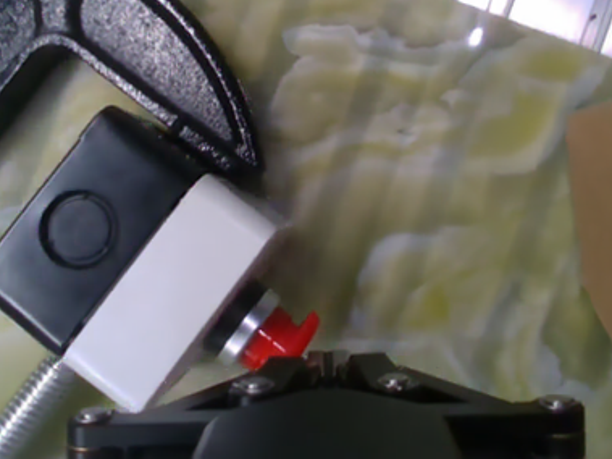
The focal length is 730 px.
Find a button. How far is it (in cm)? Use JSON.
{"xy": [79, 217], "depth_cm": 22.6}
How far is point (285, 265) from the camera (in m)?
0.29
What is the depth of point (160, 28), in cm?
28.0
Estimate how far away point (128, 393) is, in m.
0.22
